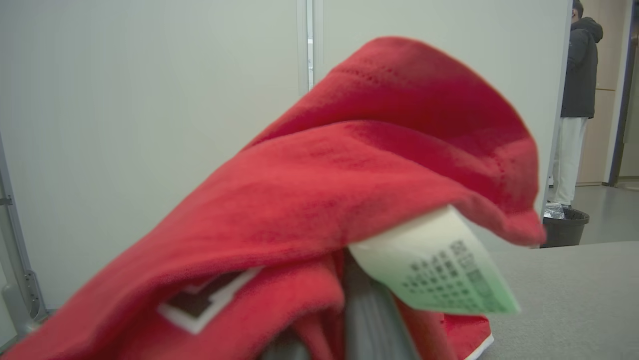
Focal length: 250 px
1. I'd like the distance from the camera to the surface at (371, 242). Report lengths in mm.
64 mm
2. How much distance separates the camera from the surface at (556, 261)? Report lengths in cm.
53 cm
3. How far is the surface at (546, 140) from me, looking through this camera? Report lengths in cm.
96 cm
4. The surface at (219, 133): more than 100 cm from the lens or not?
No
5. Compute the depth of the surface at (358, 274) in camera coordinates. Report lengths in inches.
3 in
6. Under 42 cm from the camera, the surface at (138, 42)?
No
